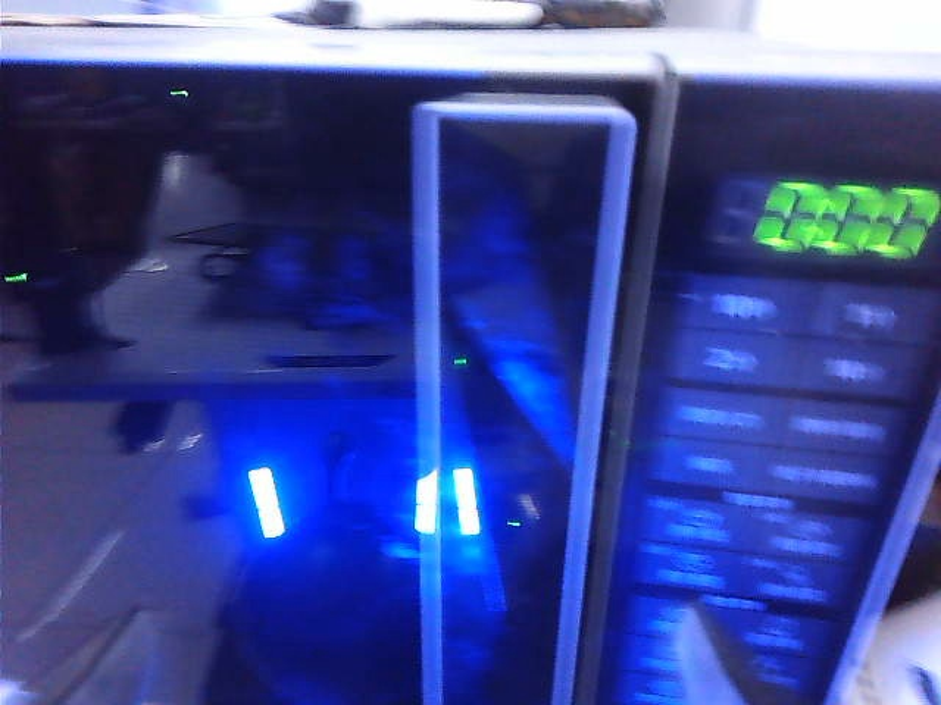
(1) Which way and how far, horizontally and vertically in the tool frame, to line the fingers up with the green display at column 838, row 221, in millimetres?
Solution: Right by 87mm, then up by 29mm
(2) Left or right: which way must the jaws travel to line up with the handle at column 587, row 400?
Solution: Right
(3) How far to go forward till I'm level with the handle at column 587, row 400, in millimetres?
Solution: Approx. 53mm
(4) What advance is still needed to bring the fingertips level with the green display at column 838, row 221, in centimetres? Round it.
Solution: Approx. 8cm
